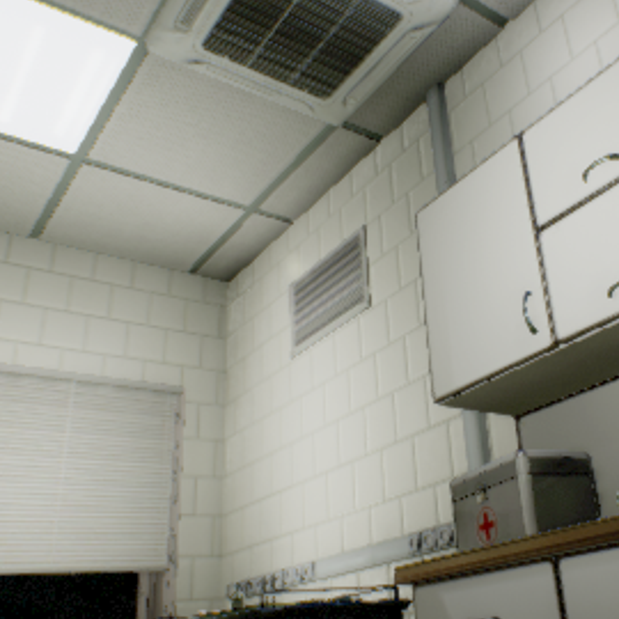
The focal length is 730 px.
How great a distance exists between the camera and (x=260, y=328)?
5.00 meters

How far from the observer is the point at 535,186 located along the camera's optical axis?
2.32 meters

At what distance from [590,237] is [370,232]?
2004mm

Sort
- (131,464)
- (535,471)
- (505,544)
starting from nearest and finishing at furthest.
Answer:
(505,544), (535,471), (131,464)

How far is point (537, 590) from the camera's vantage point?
181 centimetres

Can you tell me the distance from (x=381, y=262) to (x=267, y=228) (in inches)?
50.5

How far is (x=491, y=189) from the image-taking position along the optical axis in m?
2.52

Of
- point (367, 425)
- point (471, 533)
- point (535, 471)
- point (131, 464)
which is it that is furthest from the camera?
point (131, 464)

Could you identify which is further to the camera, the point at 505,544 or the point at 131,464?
the point at 131,464

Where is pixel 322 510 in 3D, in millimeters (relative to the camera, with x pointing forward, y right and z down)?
(3888, 97, 1047)

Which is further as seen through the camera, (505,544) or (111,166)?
(111,166)

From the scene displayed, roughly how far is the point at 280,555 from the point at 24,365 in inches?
73.4

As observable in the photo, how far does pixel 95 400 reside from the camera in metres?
4.80

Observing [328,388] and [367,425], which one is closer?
[367,425]

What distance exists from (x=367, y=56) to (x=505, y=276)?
152 cm

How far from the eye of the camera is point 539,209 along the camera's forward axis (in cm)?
228

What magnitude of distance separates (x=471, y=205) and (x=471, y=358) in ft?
1.88

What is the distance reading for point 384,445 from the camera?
11.5 feet

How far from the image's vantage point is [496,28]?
130 inches

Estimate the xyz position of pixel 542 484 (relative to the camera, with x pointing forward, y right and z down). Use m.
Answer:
(2.08, 0.70, 0.52)

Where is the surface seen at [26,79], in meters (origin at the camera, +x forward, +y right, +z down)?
(3.72, -1.26, -1.07)

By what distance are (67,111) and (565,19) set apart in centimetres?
244

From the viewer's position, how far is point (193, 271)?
549 cm
